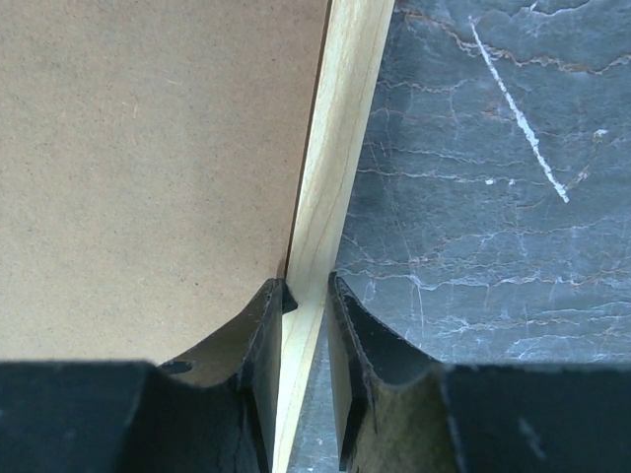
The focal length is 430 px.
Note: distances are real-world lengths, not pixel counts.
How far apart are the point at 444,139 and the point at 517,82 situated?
0.026 meters

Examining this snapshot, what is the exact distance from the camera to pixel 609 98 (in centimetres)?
12.8

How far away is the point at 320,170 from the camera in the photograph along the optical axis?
139mm

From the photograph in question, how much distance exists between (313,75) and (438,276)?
8.7 centimetres

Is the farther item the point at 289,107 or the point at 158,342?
the point at 158,342

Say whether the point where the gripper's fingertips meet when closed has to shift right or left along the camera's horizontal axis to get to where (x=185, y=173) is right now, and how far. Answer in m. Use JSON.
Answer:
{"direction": "left", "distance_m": 0.039}

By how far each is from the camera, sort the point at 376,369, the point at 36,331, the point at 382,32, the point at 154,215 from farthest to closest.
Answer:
the point at 36,331 > the point at 154,215 > the point at 382,32 > the point at 376,369

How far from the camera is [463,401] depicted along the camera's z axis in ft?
0.105

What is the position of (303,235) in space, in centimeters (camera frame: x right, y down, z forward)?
(-0.4, -0.1, 14.8)

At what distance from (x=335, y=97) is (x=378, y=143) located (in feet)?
0.068

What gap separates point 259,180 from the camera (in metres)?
0.140

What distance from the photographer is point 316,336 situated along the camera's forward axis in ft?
0.596

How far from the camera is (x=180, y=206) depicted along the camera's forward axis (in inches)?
5.71

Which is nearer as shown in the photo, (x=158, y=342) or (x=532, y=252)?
(x=532, y=252)

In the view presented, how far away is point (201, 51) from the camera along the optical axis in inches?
4.76

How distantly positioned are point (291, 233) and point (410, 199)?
0.043 meters

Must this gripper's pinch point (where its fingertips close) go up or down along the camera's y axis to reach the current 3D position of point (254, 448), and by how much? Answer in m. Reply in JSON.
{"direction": "down", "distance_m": 0.019}

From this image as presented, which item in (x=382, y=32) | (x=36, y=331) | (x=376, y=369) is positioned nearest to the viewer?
(x=376, y=369)

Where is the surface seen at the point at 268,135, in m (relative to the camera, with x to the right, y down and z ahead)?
(-0.015, -0.031, 0.132)

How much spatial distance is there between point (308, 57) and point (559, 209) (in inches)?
3.88

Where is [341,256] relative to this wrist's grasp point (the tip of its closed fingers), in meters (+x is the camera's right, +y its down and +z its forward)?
(0.013, -0.010, 0.010)

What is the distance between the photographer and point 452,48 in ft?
0.404

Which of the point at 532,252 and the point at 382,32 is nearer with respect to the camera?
the point at 382,32

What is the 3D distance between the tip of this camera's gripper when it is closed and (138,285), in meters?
0.066

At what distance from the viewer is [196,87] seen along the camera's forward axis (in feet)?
0.413

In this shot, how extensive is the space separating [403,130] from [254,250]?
66 millimetres

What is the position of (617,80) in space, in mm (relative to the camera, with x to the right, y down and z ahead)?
(89, -46, 126)
